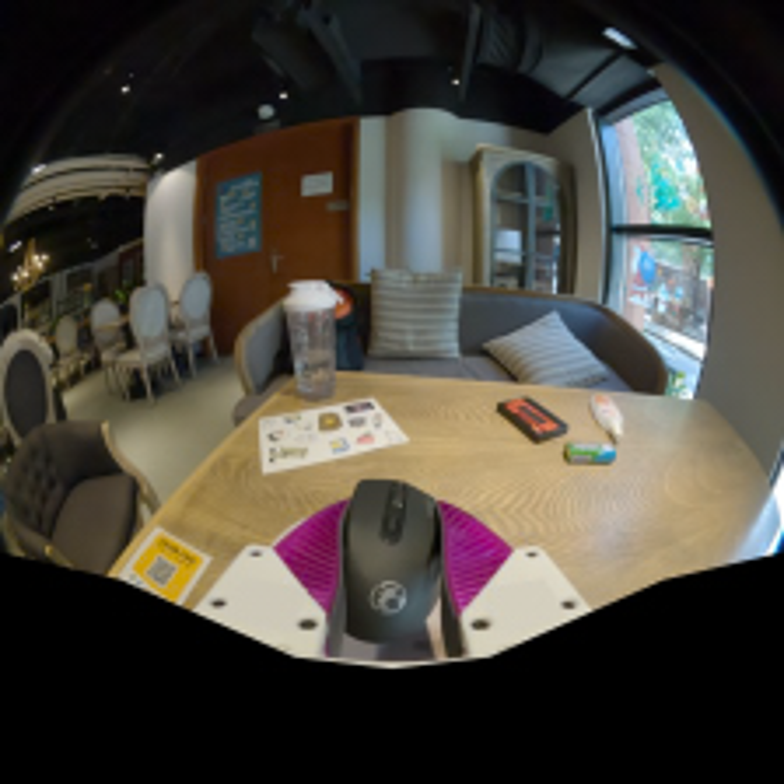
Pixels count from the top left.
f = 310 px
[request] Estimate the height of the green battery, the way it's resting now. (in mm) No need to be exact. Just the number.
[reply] 22
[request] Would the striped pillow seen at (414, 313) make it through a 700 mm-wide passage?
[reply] yes
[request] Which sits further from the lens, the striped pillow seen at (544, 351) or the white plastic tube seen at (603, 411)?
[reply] striped pillow
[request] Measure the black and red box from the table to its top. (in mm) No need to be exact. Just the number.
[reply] 17
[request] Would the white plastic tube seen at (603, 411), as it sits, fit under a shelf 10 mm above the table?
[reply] no
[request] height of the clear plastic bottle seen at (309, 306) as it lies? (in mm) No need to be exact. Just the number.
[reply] 217
